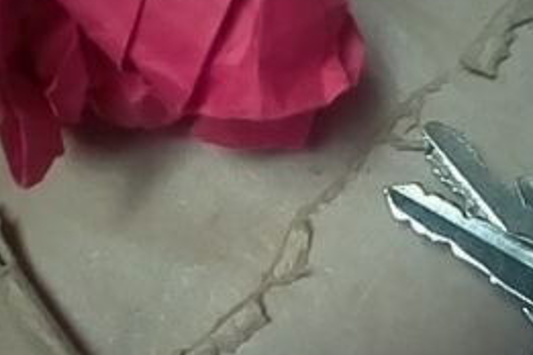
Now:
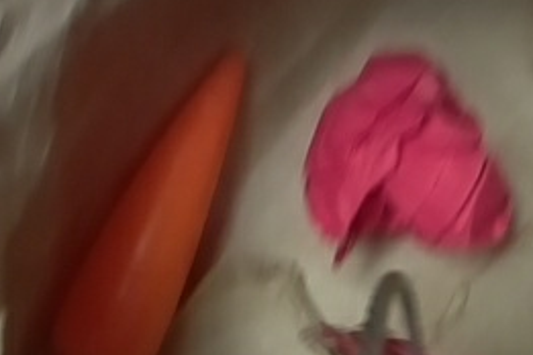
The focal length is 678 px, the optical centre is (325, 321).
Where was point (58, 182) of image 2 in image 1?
out of view
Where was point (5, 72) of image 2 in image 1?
out of view
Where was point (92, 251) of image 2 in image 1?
out of view
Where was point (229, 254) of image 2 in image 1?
out of view
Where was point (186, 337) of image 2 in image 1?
out of view
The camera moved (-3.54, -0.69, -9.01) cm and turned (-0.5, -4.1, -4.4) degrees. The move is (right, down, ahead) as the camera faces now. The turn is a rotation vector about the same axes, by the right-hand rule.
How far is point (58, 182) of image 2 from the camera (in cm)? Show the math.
In image 1: out of view, so can't triangulate
Depth ~ 14.3 cm
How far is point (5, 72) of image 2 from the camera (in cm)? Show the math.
In image 1: out of view, so can't triangulate
Depth ~ 11.1 cm
